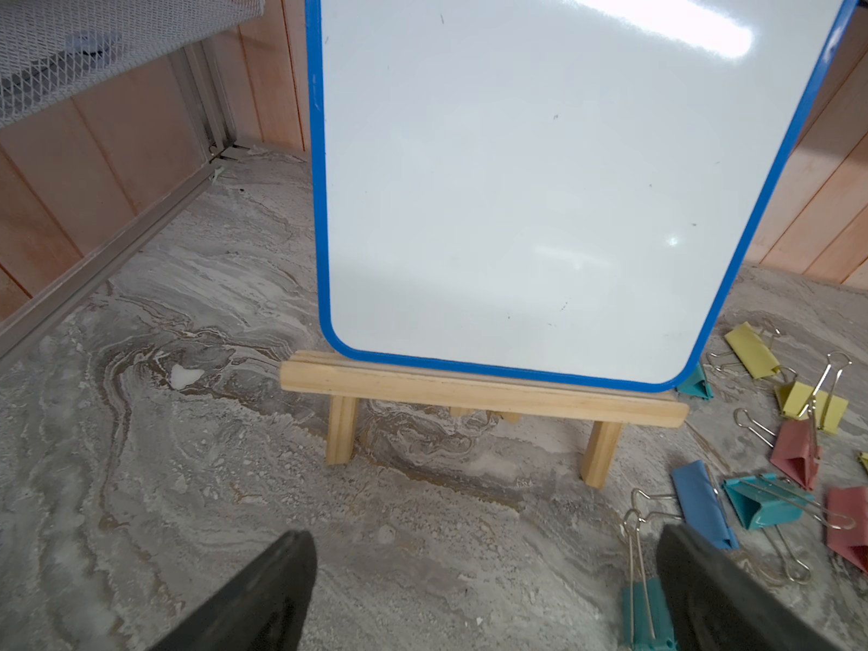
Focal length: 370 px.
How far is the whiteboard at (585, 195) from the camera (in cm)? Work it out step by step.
Actual size ≈ 20.7 cm
Edge pixels: (314, 195), (769, 195)
Size in pixels = 769 − 314 = 455 px
Distance from the camera = focal length × actual size ÷ size in pixels = 370 × 20.7 ÷ 455 = 16.8 cm
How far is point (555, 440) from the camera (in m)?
0.28
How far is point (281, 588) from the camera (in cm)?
8.4
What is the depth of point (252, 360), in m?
0.27
